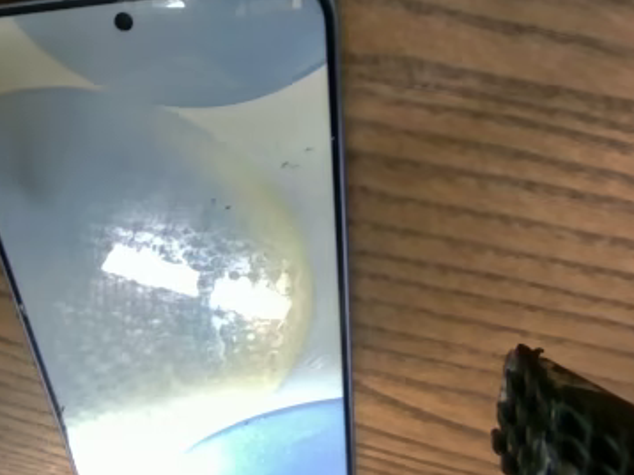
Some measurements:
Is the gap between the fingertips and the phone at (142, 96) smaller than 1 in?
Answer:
no
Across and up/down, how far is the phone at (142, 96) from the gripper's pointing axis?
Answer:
0.7 in left, then 1.5 in up
